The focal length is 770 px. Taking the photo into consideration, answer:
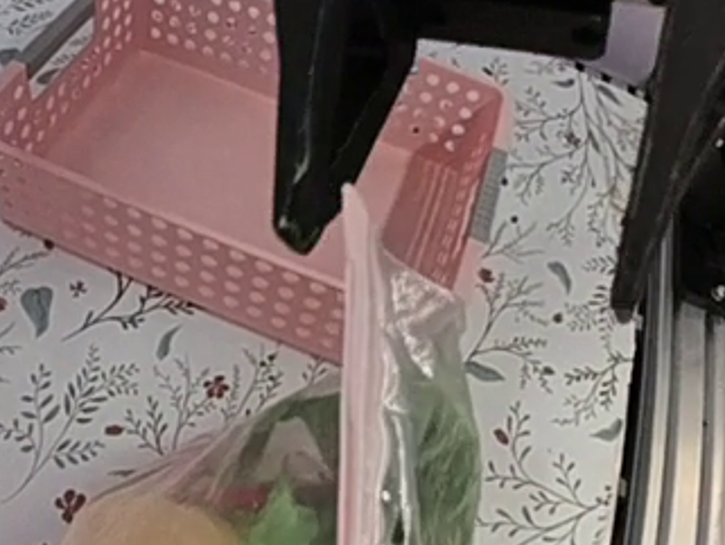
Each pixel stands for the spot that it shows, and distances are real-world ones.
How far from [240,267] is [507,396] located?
18.2 centimetres

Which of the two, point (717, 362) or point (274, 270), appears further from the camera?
point (717, 362)

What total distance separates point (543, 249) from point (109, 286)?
29.8 centimetres

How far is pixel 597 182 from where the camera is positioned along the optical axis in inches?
23.68

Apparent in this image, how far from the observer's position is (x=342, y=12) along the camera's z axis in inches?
5.78

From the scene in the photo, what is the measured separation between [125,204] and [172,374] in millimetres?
100

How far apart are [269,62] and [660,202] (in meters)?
0.46

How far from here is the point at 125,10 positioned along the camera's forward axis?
20.13 inches

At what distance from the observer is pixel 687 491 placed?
449 mm

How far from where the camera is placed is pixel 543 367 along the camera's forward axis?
0.48 meters

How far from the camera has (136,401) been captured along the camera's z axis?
1.321 ft

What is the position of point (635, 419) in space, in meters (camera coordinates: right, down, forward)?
(0.180, 0.099, 0.482)

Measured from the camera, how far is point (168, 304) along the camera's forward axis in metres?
0.44

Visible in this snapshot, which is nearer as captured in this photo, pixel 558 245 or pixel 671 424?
pixel 671 424

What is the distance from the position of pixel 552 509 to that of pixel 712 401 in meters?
0.16

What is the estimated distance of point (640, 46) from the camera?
2.392 feet

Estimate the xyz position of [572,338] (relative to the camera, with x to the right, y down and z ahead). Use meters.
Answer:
(0.140, 0.045, 0.502)

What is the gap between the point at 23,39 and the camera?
1.780 feet

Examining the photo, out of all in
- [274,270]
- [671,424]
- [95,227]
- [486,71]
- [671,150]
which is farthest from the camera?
[486,71]

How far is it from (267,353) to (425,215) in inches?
6.10

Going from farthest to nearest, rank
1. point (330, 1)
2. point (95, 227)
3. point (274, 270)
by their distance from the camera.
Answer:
1. point (95, 227)
2. point (274, 270)
3. point (330, 1)

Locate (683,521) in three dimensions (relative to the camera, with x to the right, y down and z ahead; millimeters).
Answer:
(199, 157, 436)

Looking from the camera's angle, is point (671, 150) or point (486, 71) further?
point (486, 71)
